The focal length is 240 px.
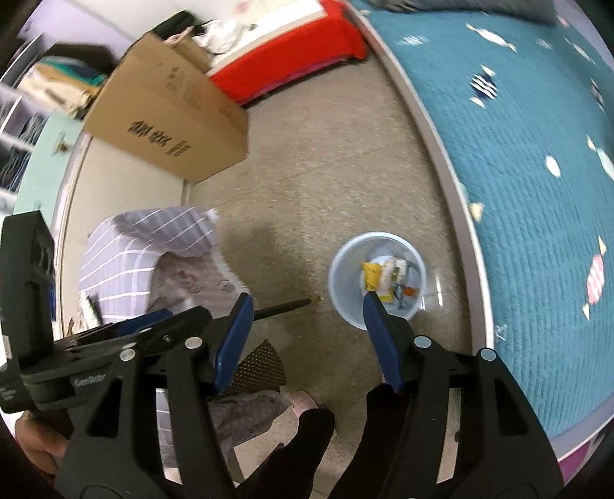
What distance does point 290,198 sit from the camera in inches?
40.95

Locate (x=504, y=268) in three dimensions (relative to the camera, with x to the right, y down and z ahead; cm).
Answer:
(34.3, 5.4, 30.5)

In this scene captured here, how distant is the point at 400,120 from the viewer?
89.3 cm

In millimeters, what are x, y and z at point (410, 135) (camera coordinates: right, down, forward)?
(429, -428, 862)

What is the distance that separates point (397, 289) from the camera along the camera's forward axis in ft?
2.49

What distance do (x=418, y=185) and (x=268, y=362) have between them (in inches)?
31.71

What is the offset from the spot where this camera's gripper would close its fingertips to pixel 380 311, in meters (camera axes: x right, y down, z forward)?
(0.031, -0.004, -0.031)

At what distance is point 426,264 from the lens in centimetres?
75.4

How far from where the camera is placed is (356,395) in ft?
2.45

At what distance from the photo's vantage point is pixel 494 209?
0.33 m

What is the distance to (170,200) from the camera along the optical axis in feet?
3.99

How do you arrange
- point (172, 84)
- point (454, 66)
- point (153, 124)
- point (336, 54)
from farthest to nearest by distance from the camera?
point (336, 54) > point (153, 124) > point (172, 84) > point (454, 66)

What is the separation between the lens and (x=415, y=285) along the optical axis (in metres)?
0.74

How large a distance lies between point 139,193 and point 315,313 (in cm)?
107.0

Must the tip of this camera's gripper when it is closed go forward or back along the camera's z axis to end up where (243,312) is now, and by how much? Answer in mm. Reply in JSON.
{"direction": "back", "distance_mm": 27}

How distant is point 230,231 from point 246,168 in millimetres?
349

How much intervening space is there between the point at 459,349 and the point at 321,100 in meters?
1.28

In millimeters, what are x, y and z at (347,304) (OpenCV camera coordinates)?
(109, 188, 639)

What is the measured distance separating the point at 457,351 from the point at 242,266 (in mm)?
978

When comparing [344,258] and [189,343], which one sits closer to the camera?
[189,343]

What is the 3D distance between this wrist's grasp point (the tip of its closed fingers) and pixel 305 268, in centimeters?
82.1

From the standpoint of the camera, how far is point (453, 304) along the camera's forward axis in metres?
0.68

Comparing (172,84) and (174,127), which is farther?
(174,127)

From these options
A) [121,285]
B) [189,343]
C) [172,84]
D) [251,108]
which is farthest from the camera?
[251,108]

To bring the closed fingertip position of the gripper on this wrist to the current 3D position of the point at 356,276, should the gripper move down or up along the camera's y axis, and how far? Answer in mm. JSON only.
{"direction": "down", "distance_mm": 96}

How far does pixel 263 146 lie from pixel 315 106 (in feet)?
1.15

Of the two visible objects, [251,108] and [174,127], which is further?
[251,108]
